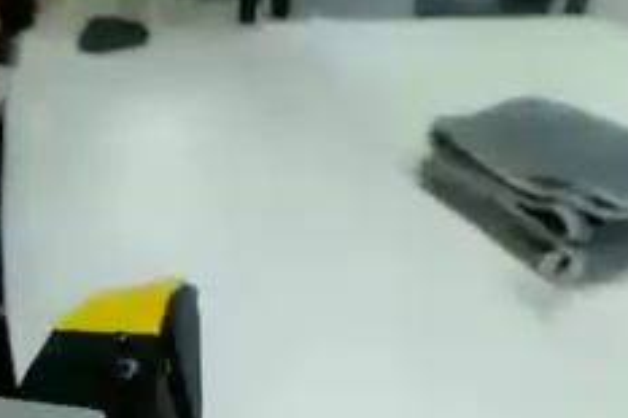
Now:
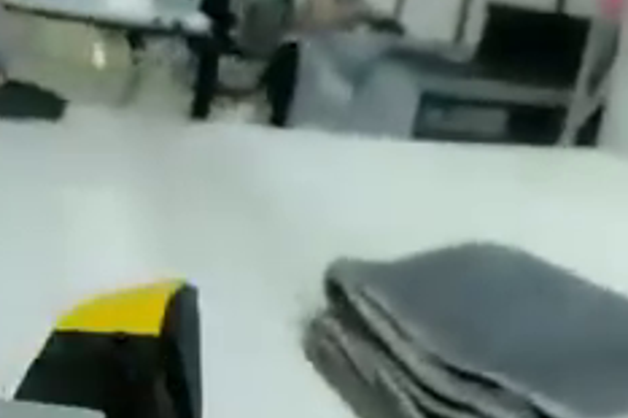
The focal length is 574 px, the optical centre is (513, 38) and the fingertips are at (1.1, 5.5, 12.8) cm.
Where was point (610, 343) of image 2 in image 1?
out of view
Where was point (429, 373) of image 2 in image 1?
[521, 182]
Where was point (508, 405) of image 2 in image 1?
[578, 195]
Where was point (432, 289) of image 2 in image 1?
[509, 130]
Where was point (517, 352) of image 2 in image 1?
[575, 164]
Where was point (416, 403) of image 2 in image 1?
[514, 201]
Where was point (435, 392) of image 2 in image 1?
[527, 193]
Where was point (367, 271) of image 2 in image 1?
[459, 122]
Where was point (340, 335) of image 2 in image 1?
[450, 167]
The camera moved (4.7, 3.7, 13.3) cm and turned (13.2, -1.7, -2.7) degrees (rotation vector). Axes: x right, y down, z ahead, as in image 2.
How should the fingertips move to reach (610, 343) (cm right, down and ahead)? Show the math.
Match in image 1: out of view, so can't triangulate
Depth by eye ≈ 26.1 cm
Right of the camera ≈ 5.0 cm
Down from the camera ≈ 15.7 cm
From the fingertips = (right, down, depth) - fingertips = (5.0, 15.7, 26.1) - (1.1, 5.5, 12.8) = (3.9, 10.2, 13.3) cm
Between the fingers? no
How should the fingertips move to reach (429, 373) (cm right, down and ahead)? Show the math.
Match in image 1: (521, 182)
Lens distortion: too large to triangulate
Depth by eye ≈ 21.9 cm
Right of the camera ≈ -3.7 cm
Down from the camera ≈ 14.7 cm
From the fingertips = (right, down, depth) - fingertips = (-3.7, 14.7, 21.9) - (1.1, 5.5, 12.8) = (-4.8, 9.2, 9.1) cm
Between the fingers? no
